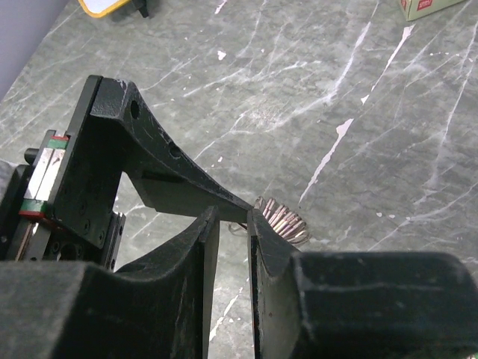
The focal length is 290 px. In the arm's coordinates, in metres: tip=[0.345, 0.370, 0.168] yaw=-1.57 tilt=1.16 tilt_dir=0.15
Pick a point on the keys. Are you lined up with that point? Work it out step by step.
Keys: at (283, 221)
Going straight down, the gripper lands at: (292, 231)
Offset right in the image ≈ -0.009 m
Offset up in the image ≈ 0.010 m
Image right, in the arm's axes = (cos(yaw), sin(yaw)) = (cos(-1.57), sin(-1.57)) = (0.001, -1.000)
Image up, in the arm's axes = (-sin(yaw), cos(yaw)) = (1.000, 0.001)
Move = offset right × image right + offset up × image up = -0.009 × (0.001, -1.000) + 0.010 × (1.000, 0.001) = (0.010, 0.009) m
Target = tip + move = (0.345, 0.370) + (0.010, 0.009) = (0.355, 0.379) m
Distance to move = √(0.010² + 0.009²) = 0.013 m
Lined up (within 0.02 m)? 0.013 < 0.02, so yes
